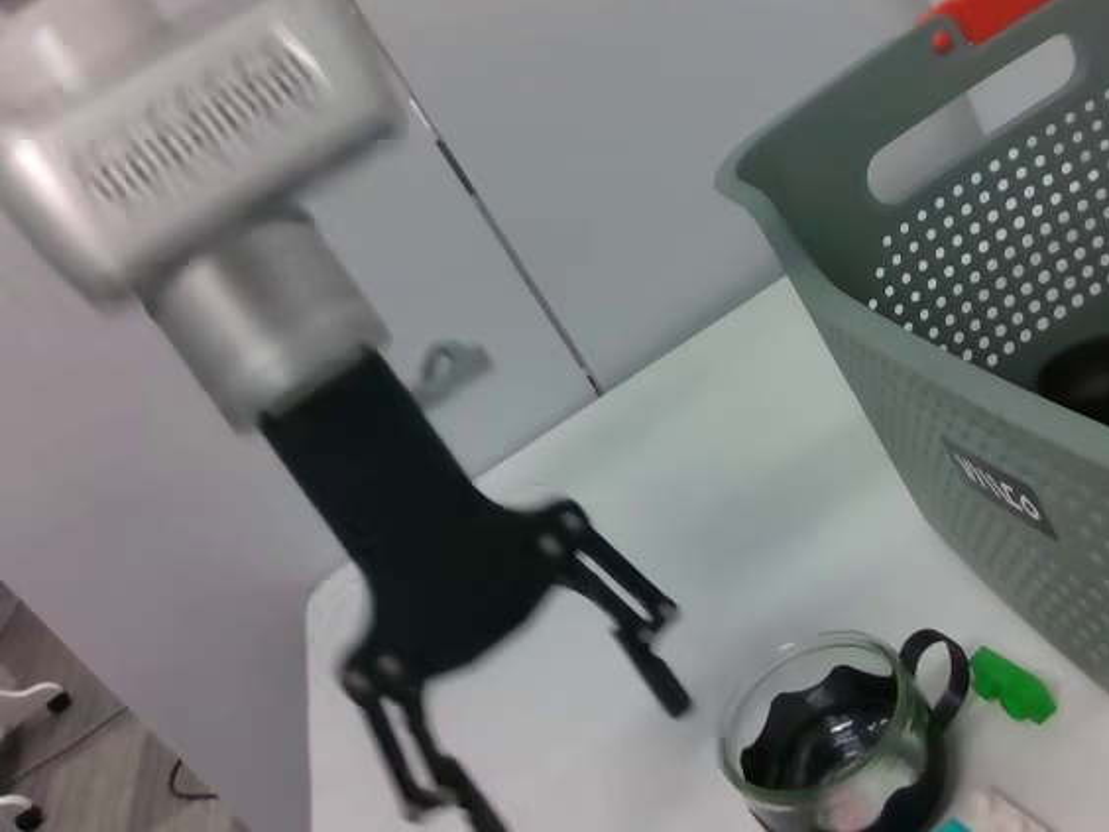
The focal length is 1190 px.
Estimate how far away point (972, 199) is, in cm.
53.6
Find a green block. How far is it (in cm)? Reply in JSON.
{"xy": [1003, 683], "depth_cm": 43.5}
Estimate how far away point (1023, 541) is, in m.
0.393
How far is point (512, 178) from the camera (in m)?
0.776
